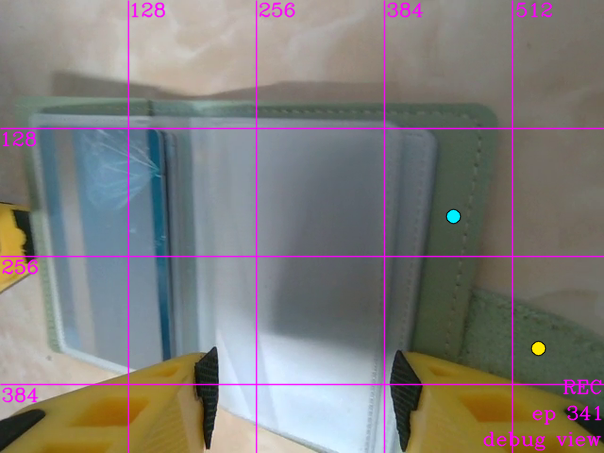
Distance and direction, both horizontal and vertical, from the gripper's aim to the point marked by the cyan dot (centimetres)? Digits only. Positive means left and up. (-3.4, +3.8)
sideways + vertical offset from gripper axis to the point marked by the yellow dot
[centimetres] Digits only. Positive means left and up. (-5.3, +1.2)
